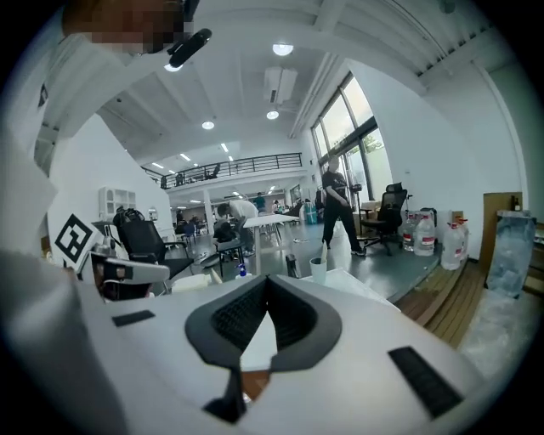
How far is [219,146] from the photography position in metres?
6.179

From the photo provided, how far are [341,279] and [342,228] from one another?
3223 mm

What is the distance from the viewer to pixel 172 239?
3985 mm

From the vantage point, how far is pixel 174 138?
16.860 feet

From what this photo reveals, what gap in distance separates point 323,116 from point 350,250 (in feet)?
17.004

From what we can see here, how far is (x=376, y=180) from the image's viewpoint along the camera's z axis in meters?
2.748

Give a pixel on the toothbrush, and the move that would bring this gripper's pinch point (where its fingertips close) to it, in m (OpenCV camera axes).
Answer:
(323, 252), offset (0.260, 0.137, 0.470)

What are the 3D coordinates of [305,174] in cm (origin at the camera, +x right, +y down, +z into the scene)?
(180.6, -201.3, 638.4)

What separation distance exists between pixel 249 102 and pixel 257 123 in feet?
3.944

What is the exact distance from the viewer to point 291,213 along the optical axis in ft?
18.428

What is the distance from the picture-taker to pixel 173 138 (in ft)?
16.796

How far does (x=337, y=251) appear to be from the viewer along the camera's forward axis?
1.992 meters

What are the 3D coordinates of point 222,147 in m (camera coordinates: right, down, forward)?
(-2.618, -3.563, 6.247)

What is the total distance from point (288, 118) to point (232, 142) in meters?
3.170

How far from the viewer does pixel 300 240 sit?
305.7cm

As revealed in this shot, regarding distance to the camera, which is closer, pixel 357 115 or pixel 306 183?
pixel 357 115

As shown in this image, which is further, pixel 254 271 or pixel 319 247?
pixel 319 247

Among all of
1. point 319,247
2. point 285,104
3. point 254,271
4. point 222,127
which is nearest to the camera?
point 254,271
